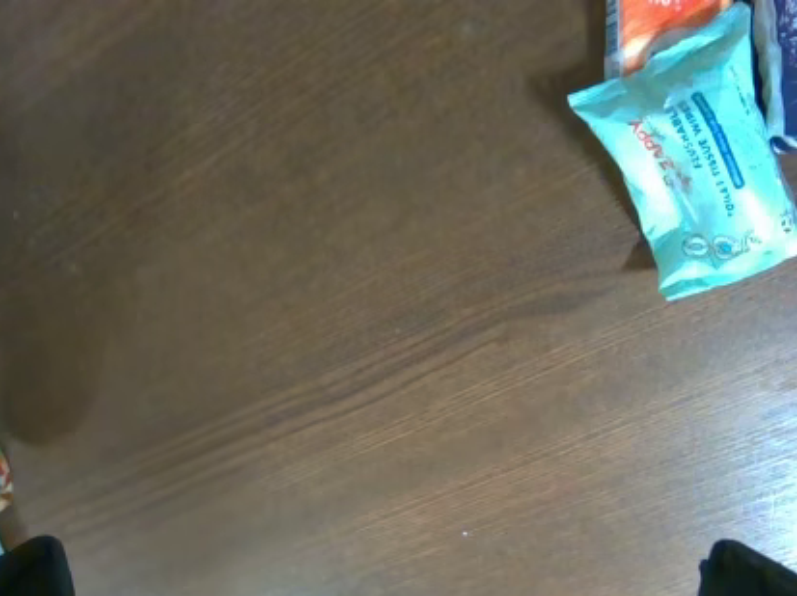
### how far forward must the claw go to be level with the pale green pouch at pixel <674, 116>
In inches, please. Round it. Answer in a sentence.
The axial distance from the jaws to the pale green pouch at pixel <674, 116> is 9 in.

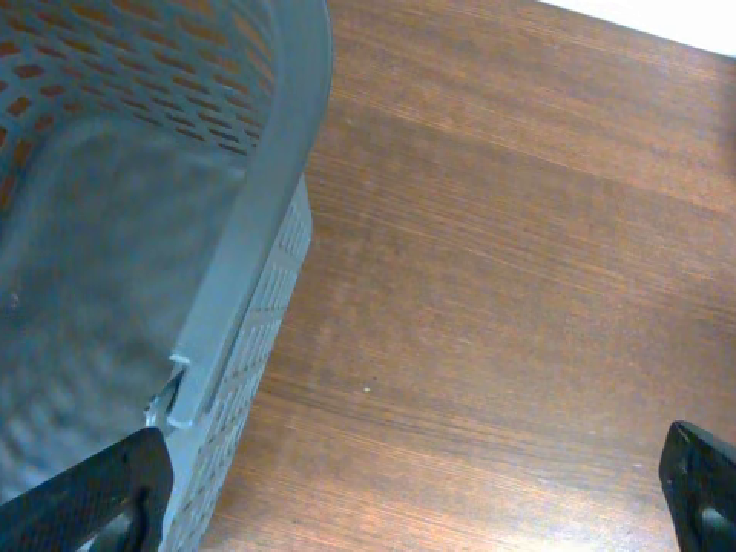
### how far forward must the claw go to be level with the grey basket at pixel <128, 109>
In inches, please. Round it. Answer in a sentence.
The axial distance from the jaws to the grey basket at pixel <128, 109> is 13 in.

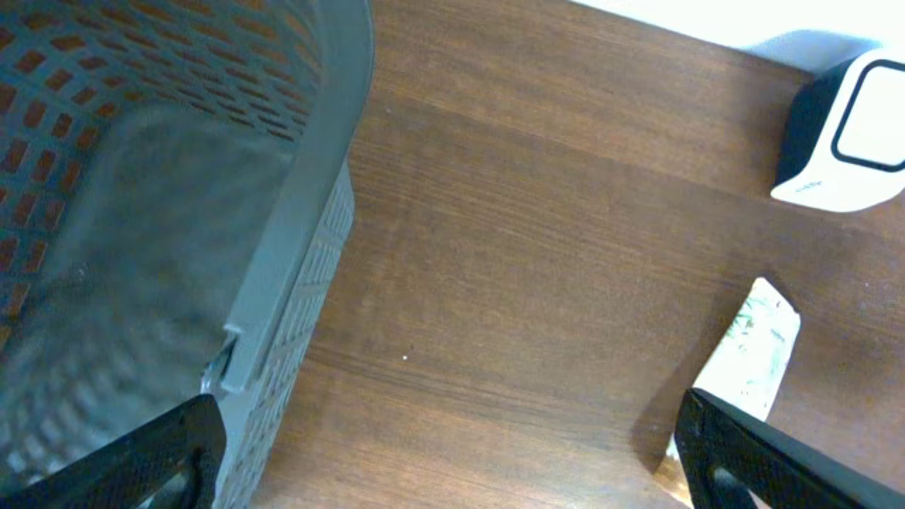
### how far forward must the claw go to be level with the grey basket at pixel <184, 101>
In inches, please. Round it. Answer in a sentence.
The axial distance from the jaws to the grey basket at pixel <184, 101> is 14 in.

